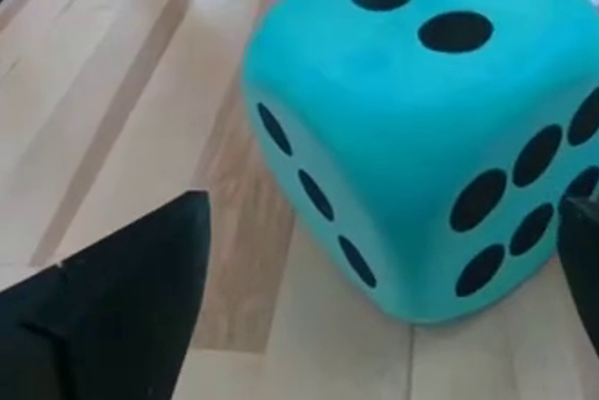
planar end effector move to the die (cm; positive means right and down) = [+1, -1]
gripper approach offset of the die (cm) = 2
